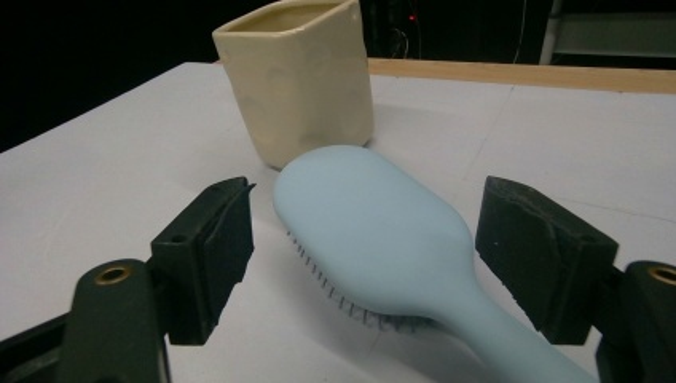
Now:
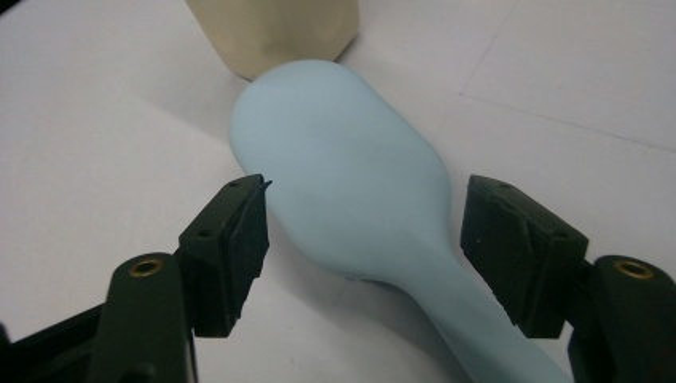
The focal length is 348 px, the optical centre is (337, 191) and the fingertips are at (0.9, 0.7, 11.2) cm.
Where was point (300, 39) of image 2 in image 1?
[330, 132]
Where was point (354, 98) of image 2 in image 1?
[382, 167]
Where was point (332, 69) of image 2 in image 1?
[358, 150]
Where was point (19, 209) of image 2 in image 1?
[45, 277]
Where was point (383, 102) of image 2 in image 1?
[405, 173]
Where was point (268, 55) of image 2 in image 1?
[303, 144]
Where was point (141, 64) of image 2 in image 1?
[181, 160]
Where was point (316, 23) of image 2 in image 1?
[344, 123]
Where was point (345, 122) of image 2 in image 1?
[375, 183]
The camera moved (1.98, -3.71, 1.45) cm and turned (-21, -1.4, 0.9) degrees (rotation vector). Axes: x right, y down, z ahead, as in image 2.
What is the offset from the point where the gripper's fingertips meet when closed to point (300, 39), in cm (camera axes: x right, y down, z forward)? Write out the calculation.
Match in image 1: (330, 132)
Lens distortion: small
With the camera's turn undone = (330, 132) rotated by (21, 1.4, -0.9) degrees = (336, -15)
Parallax in y = -15 − 39 = -54 px
Pixels from centre = -15 − 191 = -206 px
Depth = (focal length × move down − pixels from centre × move ahead) ÷ parallax = (348 × (-3.71) − (-206) × 1.45) ÷ (-54) = (-1291.08 − (-298.7)) ÷ (-54) = -992.38 ÷ (-54) = 18.4 cm
Right of the camera = (x − centre x) × depth ÷ focal length = (300 − 337) × 18.4 ÷ 348 = -2.0 cm
Down from the camera = (y − centre y) × depth ÷ focal length = (39 − 191) × 18.4 ÷ 348 = -8.0 cm
Offset = (right, down, depth) − fingertips = (-2.0, -8.0, 18.4) − (0.9, 0.7, 11.2) = (-2.9, -8.7, 7.2) cm
Is that point where the fingertips would close? no
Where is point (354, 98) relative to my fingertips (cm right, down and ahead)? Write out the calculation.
Match in image 1: (382, 167)
Lens distortion: small
With the camera's turn undone = (382, 167) rotated by (21, 1.4, -0.9) degrees = (394, 28)
Parallax in y = 28 − 98 = -70 px
Pixels from centre = 28 − 191 = -163 px
Depth = (focal length × move down − pixels from centre × move ahead) ÷ parallax = (348 × (-3.71) − (-163) × 1.45) ÷ (-70) = (-1291.08 − (-236.35)) ÷ (-70) = -1054.73 ÷ (-70) = 15.1 cm
Right of the camera = (x − centre x) × depth ÷ focal length = (354 − 337) × 15.1 ÷ 348 = 0.7 cm
Down from the camera = (y − centre y) × depth ÷ focal length = (98 − 191) × 15.1 ÷ 348 = -4.0 cm
Offset = (right, down, depth) − fingertips = (0.7, -4.0, 15.1) − (0.9, 0.7, 11.2) = (-0.2, -4.7, 3.9) cm
Is that point where the fingertips would close? no
